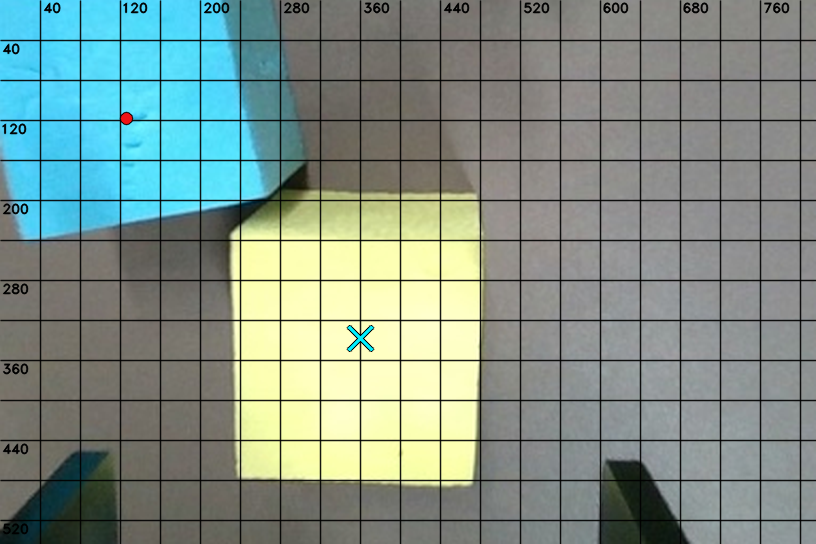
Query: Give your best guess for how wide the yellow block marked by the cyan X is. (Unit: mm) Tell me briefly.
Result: Around 59 mm across.
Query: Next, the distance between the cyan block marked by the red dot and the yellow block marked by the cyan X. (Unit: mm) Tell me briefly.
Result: Around 74 mm.
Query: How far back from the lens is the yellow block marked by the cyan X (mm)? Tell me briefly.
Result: Around 197 mm.
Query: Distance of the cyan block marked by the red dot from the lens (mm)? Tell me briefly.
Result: About 189 mm.
